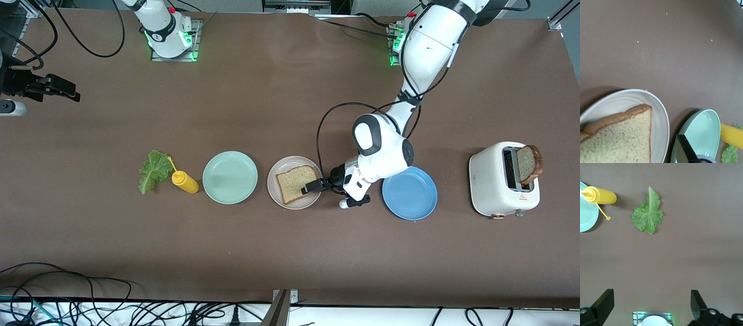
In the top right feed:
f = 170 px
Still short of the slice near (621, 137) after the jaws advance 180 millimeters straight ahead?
No.

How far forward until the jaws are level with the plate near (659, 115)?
13.2 centimeters.

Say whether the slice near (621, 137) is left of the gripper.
Yes.

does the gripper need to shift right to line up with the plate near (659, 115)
Yes.

